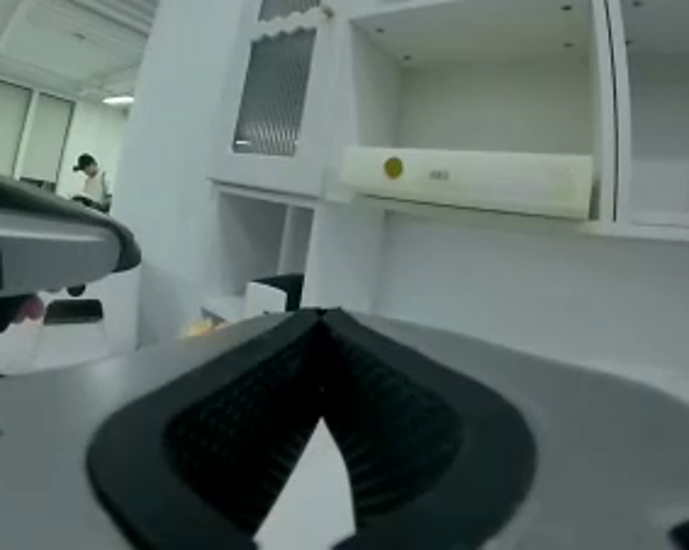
- the point at (x=174, y=96) distance from lens (meters): 1.2
- the point at (x=91, y=3) camera range (meters): 2.0
- relative depth the point at (x=20, y=91) wrt the point at (x=317, y=45) (meters): 3.8
- camera depth of the point at (x=325, y=32) (meters): 0.5
- the point at (x=514, y=247) camera range (meters): 0.7
- the point at (x=135, y=45) distance to camera (meters): 2.8
